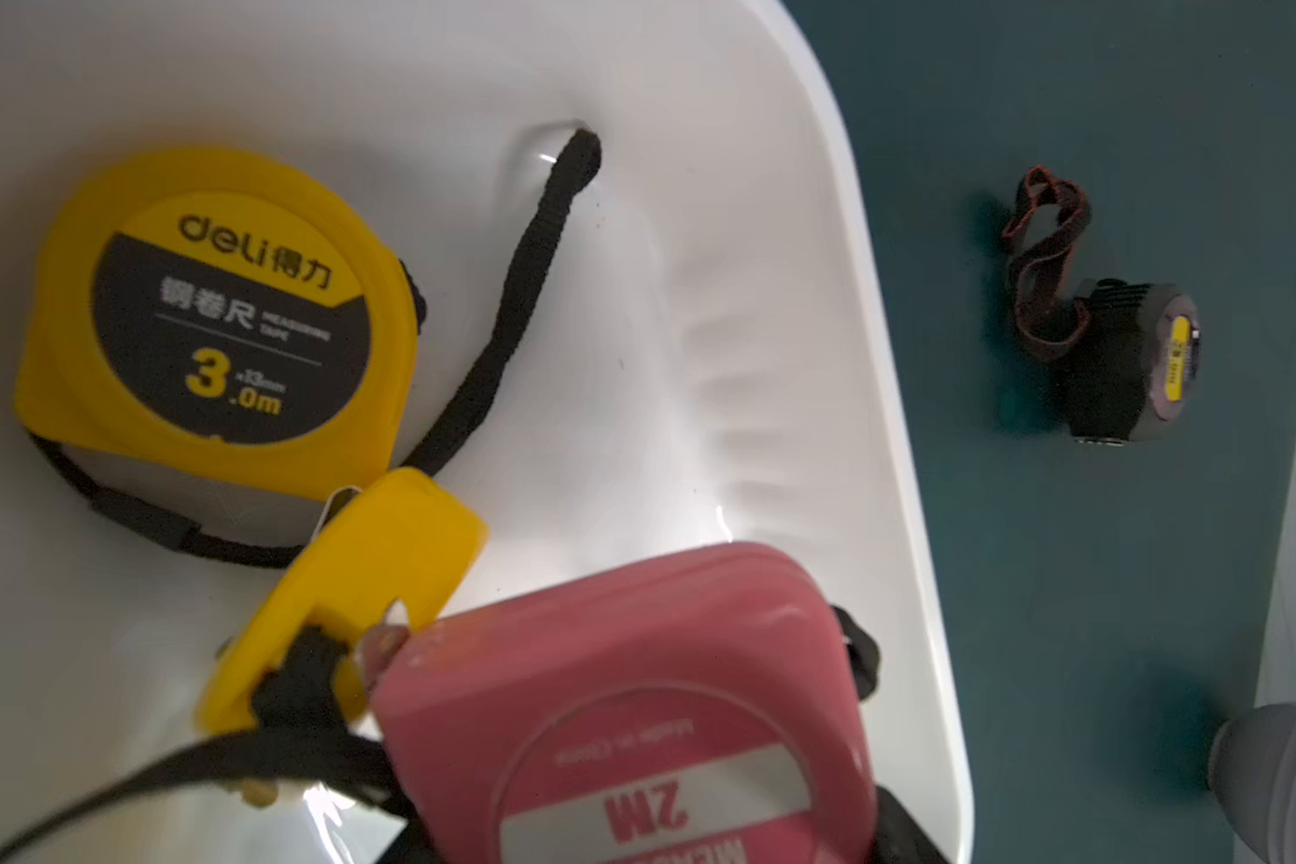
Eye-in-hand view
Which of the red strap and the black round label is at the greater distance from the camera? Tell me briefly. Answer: Probably the red strap.
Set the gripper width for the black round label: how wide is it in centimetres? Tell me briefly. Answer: Looks like 2.6 centimeters.
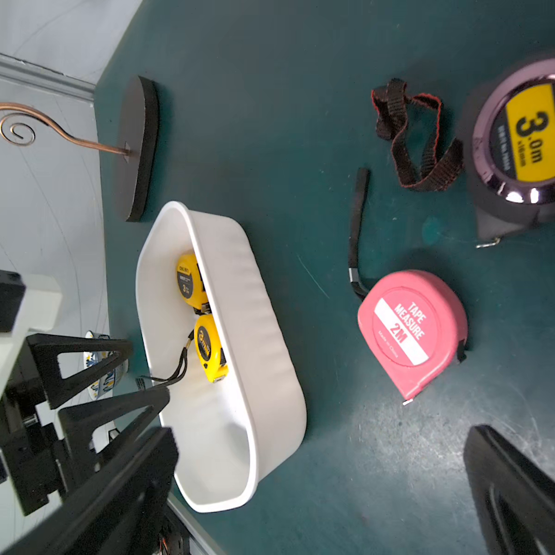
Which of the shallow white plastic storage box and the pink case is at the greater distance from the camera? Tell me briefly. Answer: Probably the shallow white plastic storage box.
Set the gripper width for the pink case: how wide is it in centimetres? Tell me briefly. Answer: Looks like 5.7 centimeters.
